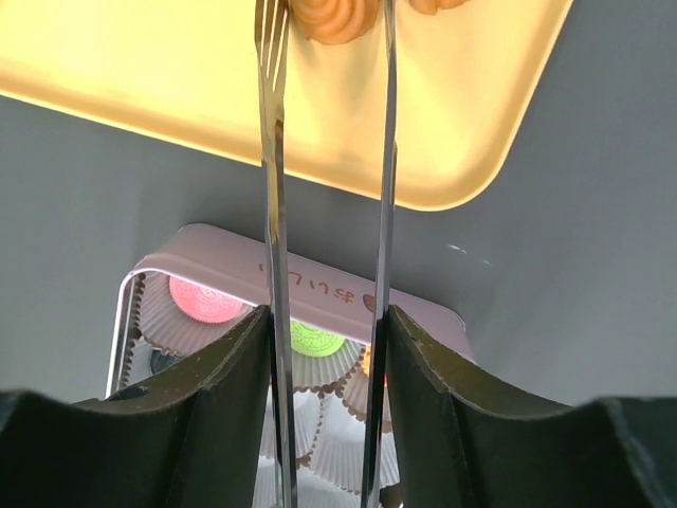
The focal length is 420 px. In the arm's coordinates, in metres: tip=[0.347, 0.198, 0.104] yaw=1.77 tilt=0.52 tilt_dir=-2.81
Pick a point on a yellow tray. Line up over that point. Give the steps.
Yellow tray: at (163, 69)
Going straight down, the gripper lands at: (342, 238)
Gap right in the picture ~ -0.088 m
Gap up in the picture ~ 0.086 m
Picture right, in the arm's axes = (cos(yaw), sin(yaw)) = (cos(1.77), sin(1.77)) = (-0.198, 0.980)
Picture up, in the arm's axes = (-sin(yaw), cos(yaw)) = (-0.980, -0.198)
Move = gap right * picture right + gap up * picture up = -0.088 * (-0.198, 0.980) + 0.086 * (-0.980, -0.198) = (-0.067, -0.103) m
New position = tip + move = (0.347, 0.198) + (-0.067, -0.103) = (0.280, 0.095) m
Distance to move = sqrt((-0.067)**2 + (-0.103)**2) = 0.123 m
Lined up already (within 0.02 m)? 0.123 >= 0.02, so no
